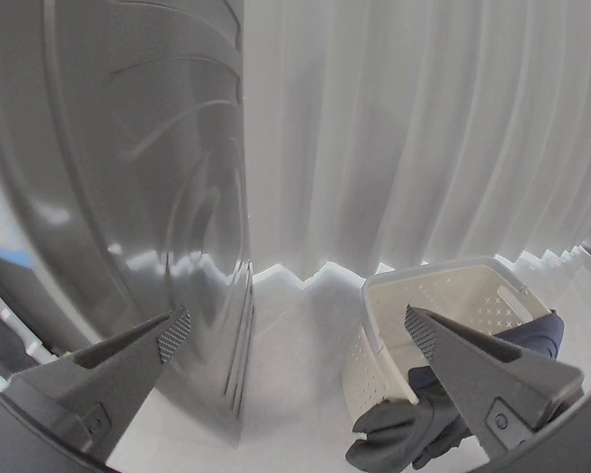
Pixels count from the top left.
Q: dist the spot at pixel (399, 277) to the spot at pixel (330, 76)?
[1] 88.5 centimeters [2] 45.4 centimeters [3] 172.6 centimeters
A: 2
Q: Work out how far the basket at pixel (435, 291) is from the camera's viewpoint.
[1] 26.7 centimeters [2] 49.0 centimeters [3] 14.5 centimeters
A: 2
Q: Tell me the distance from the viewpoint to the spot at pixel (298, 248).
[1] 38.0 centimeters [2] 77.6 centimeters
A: 2
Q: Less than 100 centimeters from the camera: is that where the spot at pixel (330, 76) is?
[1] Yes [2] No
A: 1
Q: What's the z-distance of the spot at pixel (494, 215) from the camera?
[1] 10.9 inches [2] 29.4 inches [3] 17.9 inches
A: 2
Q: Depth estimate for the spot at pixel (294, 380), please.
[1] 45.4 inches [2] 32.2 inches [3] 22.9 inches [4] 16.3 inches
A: 3
